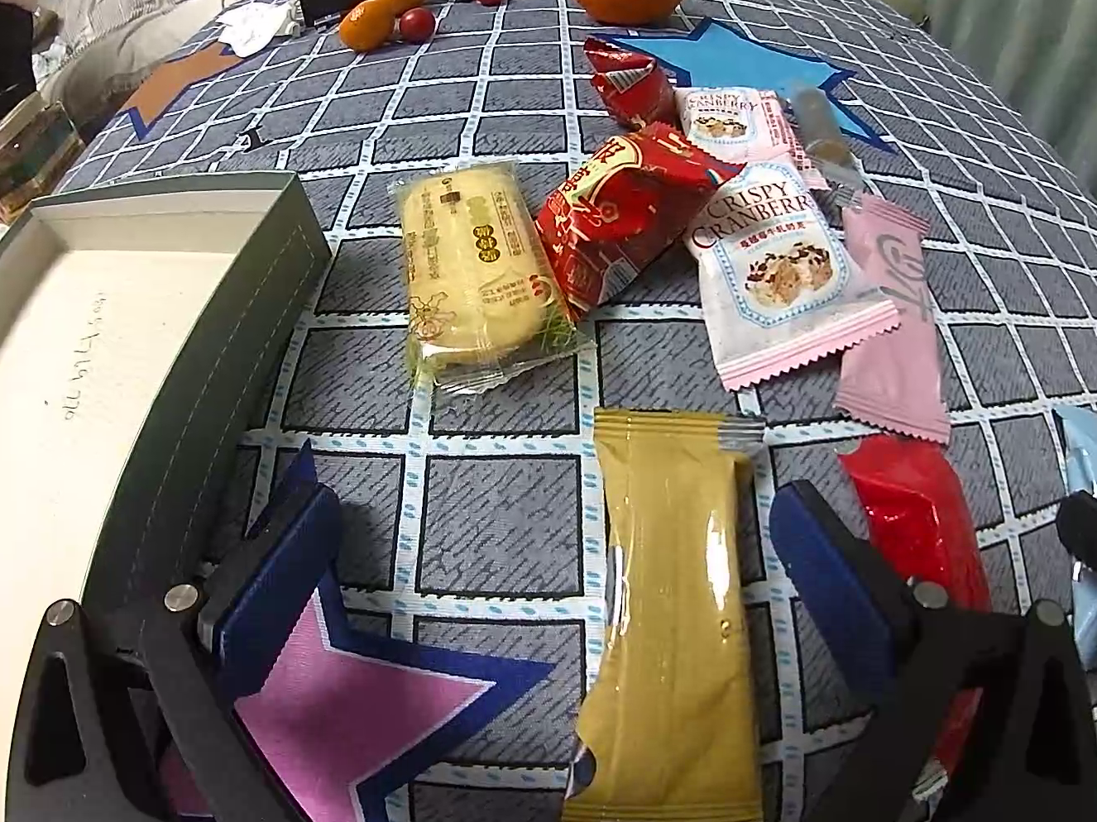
Distance from the blue star cutout seen at <711, 57> to the red packet seen at <632, 198>? Measure in centimeters.
Answer:
Approx. 19.3 cm
Checking: how far is the gold snack packet seen at <669, 740> from my camera right now? Measure in centimeters.
Answer:
Approx. 7.2 cm
Give me the width of the red packet seen at <632, 198>, please. Measure in centimeters.
Answer:
Approx. 3.3 cm
Which would the camera see as farther away: the blue star cutout seen at <711, 57> or the red packet seen at <632, 198>?
Answer:
The blue star cutout
Tell me how far into the scene the white-and-pink pack seen at <783, 296> sits, measured from the camera. Measure in centimeters.
Answer:
Approx. 13.1 cm
